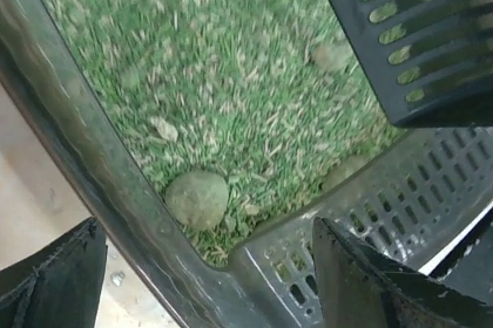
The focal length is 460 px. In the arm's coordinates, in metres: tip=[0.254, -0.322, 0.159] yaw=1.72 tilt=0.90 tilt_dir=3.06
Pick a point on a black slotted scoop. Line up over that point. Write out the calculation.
Black slotted scoop: at (441, 0)
Spot straight below the gripper: (175, 213)
Gap right in the picture ≈ 0.105 m
Gap up in the picture ≈ 0.090 m
Picture right, in the arm's axes = (cos(yaw), sin(yaw)) = (cos(1.72), sin(1.72)) = (-0.149, 0.989)
Picture up, in the arm's axes = (-sin(yaw), cos(yaw)) = (-0.989, -0.149)
Move = gap right × picture right + gap up × picture up = 0.105 × (-0.149, 0.989) + 0.090 × (-0.989, -0.149) = (-0.105, 0.090) m
Target = tip + move = (0.254, -0.322) + (-0.105, 0.090) = (0.149, -0.232) m
Distance to move = √((-0.105)² + 0.090²) = 0.138 m
Already lined up (within 0.02 m)? 0.138 ≥ 0.02, so no
